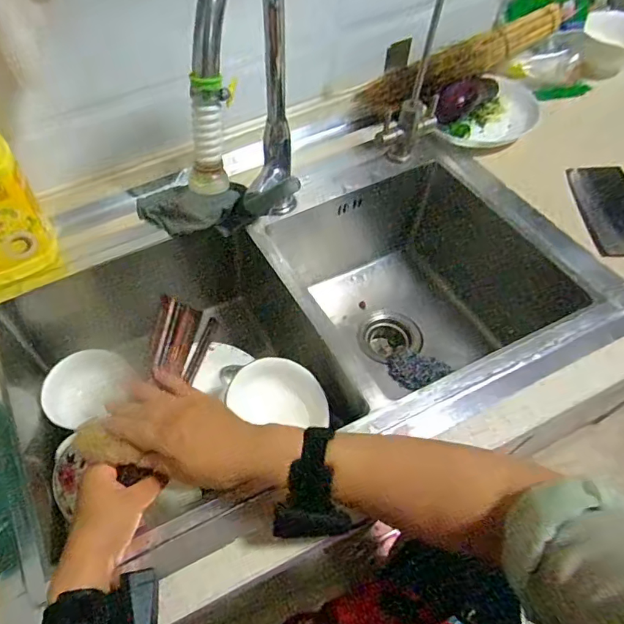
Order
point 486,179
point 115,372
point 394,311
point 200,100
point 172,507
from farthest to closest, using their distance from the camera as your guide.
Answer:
point 394,311 > point 486,179 > point 115,372 > point 172,507 > point 200,100

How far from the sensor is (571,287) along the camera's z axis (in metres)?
0.708

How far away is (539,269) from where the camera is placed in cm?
74.2

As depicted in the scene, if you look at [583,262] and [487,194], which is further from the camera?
[487,194]

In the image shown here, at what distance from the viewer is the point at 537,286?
75.8 cm

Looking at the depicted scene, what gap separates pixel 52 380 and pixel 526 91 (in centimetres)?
93.4

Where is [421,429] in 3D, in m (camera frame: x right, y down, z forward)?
(0.120, 0.136, 0.549)

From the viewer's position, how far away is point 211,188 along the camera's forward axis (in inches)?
19.29

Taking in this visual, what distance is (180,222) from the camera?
0.711 m

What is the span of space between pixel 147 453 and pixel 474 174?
0.670 meters

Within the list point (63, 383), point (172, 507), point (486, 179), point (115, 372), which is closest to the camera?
point (172, 507)

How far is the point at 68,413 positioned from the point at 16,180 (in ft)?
1.105

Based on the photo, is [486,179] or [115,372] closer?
[115,372]

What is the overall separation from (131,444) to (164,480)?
5.7cm

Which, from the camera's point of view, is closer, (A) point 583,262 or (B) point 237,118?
(A) point 583,262

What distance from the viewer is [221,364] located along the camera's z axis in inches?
27.44

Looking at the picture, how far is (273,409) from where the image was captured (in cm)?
61.7

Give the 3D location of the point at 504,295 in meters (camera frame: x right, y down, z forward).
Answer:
(0.298, -0.019, 0.812)

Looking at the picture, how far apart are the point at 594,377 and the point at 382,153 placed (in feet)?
1.551

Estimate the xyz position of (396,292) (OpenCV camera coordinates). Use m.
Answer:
(0.149, -0.029, 0.922)

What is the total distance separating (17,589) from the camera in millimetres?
420

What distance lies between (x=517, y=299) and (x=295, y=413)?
0.410 meters

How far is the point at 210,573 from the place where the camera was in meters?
0.444
